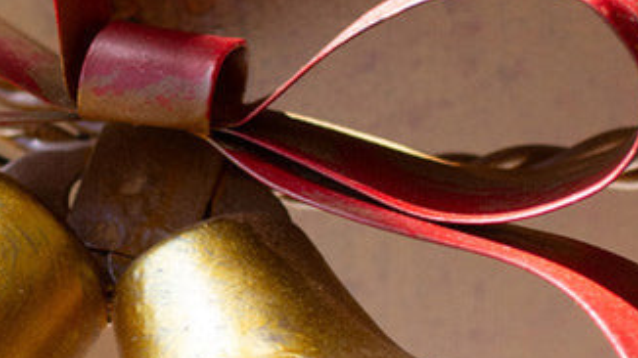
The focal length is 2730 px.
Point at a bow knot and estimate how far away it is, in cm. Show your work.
Position in the image: (163, 79)
Endpoints: (79, 73), (245, 83)
Size in the image = √((245 − 79)² + (83 − 73)²) = 166 px
Real size ≈ 2.0 cm
Distance from the camera = focal length × real size / size in the image = 2730 × 2.0 / 166 = 32.9 cm
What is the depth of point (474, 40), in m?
0.356
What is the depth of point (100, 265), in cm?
33.1
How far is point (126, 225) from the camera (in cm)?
33.1
